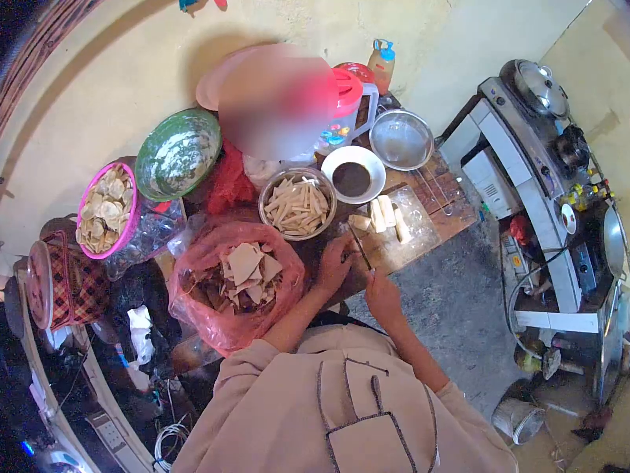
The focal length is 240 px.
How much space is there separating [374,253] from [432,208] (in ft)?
0.71

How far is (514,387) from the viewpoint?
108.1cm

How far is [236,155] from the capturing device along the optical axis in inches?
20.93

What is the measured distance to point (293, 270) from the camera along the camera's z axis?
0.50 meters

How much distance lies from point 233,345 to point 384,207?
48.2 centimetres

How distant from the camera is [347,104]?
0.45 meters

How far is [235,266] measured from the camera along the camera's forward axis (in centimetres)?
48.3

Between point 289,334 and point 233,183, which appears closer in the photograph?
point 289,334

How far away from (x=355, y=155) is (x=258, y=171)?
248 mm

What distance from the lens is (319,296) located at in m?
0.49

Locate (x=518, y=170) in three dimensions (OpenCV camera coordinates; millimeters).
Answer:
(1000, -336, 857)

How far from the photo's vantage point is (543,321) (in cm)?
98.4

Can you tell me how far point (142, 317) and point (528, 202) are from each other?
160.2cm

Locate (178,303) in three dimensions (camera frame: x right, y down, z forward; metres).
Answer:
(-0.325, 0.156, 0.493)

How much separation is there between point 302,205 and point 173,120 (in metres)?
0.42

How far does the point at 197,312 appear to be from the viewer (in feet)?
1.61

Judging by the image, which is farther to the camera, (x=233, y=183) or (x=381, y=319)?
(x=233, y=183)

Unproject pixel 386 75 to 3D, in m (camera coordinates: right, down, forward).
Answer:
(0.202, -0.485, 0.589)

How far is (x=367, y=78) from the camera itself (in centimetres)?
54.1

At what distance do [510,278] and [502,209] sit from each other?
491 mm
